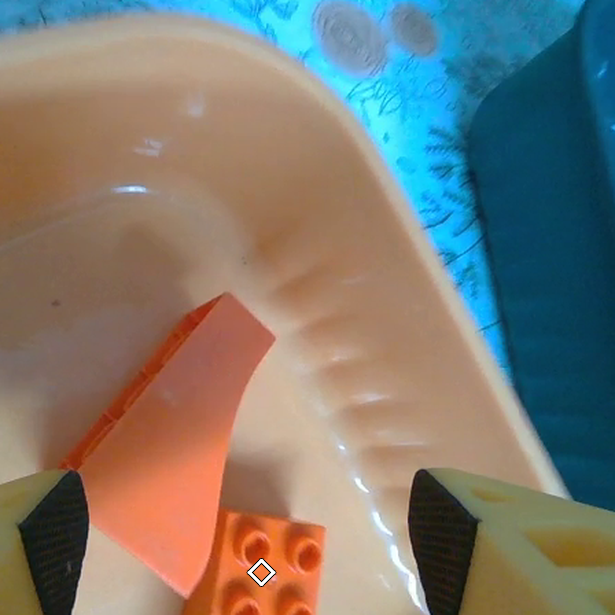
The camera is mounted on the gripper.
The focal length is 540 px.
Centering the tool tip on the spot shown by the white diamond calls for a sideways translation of 0.4cm to the right.
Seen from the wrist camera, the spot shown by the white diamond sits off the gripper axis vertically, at 5.4cm down.
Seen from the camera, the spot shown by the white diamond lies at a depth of 14.0cm.
